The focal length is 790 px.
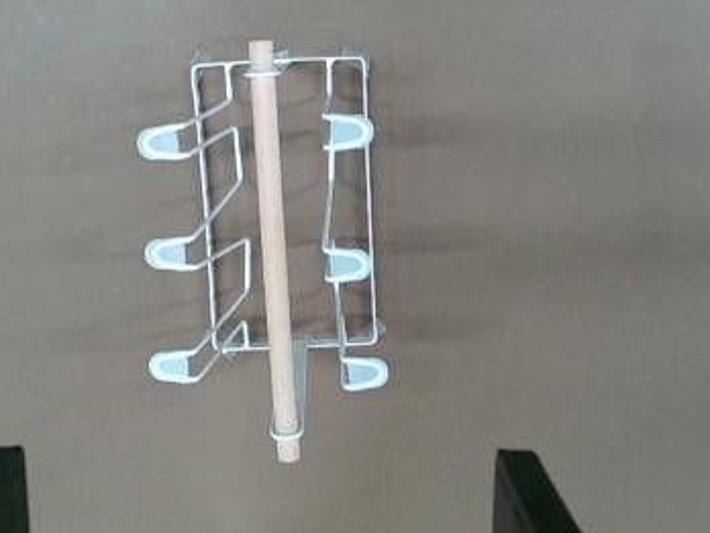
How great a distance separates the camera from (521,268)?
64.1 cm

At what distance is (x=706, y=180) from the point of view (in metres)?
0.627

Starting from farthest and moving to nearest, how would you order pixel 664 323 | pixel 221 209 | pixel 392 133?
1. pixel 664 323
2. pixel 392 133
3. pixel 221 209

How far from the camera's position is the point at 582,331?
25.89 inches

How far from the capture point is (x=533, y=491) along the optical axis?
0.455 feet

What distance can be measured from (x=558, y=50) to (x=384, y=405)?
31.6 centimetres

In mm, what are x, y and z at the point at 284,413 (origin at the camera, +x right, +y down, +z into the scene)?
(-42, 86, 475)

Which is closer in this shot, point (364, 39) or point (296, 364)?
point (364, 39)

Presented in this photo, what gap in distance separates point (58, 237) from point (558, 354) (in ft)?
1.364

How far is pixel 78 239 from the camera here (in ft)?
2.049

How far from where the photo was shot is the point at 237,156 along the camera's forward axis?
608 mm

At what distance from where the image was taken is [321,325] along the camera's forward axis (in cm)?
64.8

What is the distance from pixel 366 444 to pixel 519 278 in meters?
0.188

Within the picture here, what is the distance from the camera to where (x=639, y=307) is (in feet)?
2.143

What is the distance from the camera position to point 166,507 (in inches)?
27.19

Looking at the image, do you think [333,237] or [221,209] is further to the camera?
[333,237]

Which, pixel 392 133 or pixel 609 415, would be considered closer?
pixel 392 133

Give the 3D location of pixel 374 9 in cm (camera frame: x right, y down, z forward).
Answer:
(1.4, -19.4, 58.3)

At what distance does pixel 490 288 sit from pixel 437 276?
0.144 feet

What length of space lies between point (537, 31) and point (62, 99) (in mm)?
368

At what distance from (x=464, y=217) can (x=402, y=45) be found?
0.142 meters

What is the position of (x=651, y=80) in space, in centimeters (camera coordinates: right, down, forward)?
(22.6, -14.2, 60.5)

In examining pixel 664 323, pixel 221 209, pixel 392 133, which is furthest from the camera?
pixel 664 323
